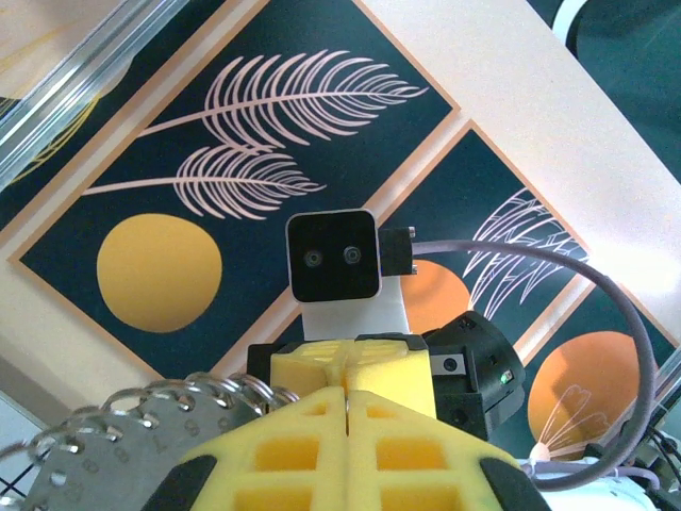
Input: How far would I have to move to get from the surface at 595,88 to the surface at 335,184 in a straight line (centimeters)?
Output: I get 46 centimeters.
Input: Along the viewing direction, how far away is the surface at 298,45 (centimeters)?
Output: It's about 62 centimeters away.
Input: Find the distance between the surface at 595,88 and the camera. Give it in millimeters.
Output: Around 691 millimeters.
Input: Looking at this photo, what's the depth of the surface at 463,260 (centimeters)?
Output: The depth is 69 centimeters.
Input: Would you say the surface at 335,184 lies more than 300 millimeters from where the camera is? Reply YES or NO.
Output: YES
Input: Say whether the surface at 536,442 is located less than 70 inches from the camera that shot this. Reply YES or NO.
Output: YES
